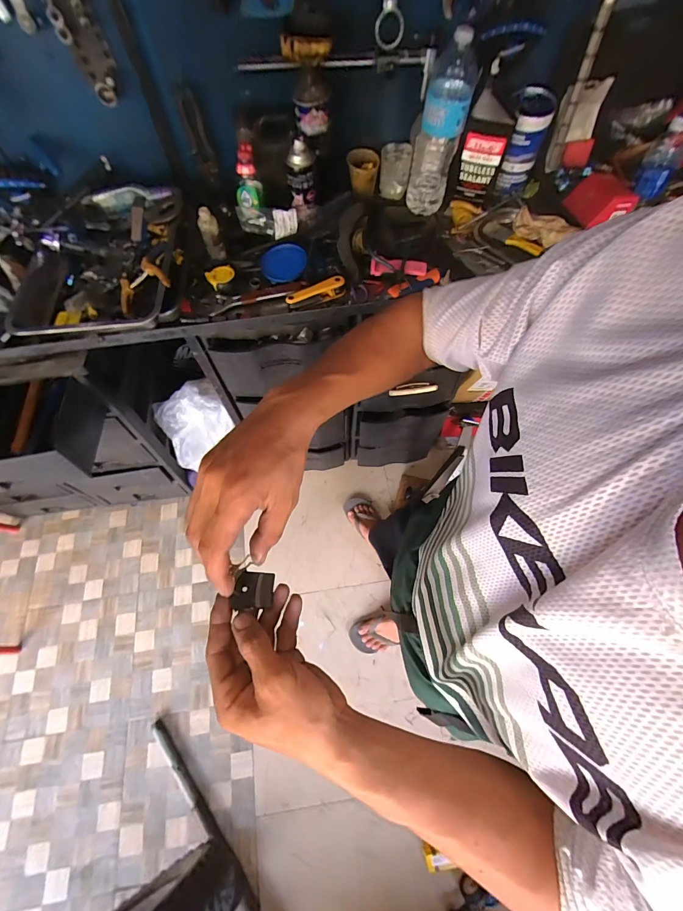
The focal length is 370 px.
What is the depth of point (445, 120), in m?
0.742
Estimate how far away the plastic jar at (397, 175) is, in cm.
90.2
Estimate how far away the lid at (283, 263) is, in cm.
82.0
